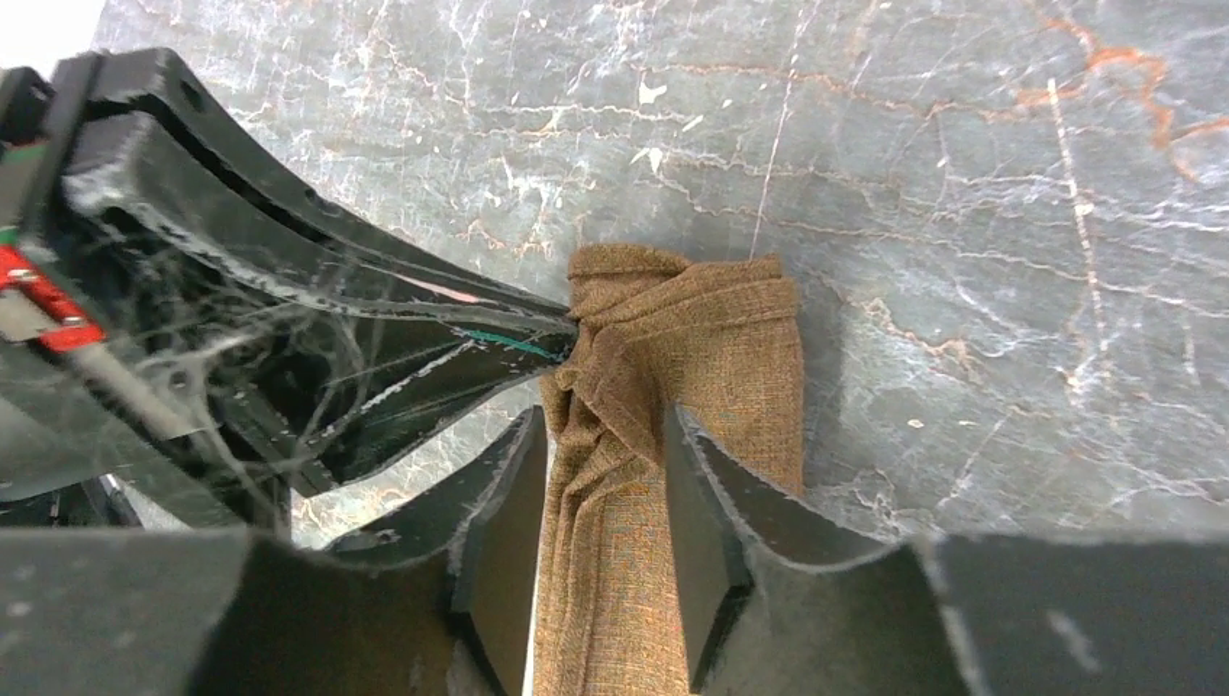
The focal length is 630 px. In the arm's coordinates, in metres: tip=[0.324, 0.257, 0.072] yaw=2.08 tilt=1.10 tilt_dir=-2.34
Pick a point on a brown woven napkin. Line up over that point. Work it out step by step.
Brown woven napkin: at (689, 326)
Going straight down, the gripper lands at: (702, 424)
Offset right in the picture ≈ 0.008 m (as if seen from straight overhead; perspective puts the point's pixel left of the landing spot)
Offset up in the picture ≈ 0.028 m
Picture right, in the arm's axes = (cos(yaw), sin(yaw)) = (cos(2.08), sin(2.08)) = (-0.487, 0.873)
Picture up, in the arm's axes = (-sin(yaw), cos(yaw)) = (-0.873, -0.487)
Move = offset right × picture right + offset up × picture up = 0.008 × (-0.487, 0.873) + 0.028 × (-0.873, -0.487) = (-0.028, -0.007) m
Goal = tip + move = (0.324, 0.257) + (-0.028, -0.007) = (0.296, 0.250) m
Distance to move = √((-0.028)² + (-0.007)²) = 0.029 m
Lined up before the move (within 0.02 m)? 0.029 ≥ 0.02, so no
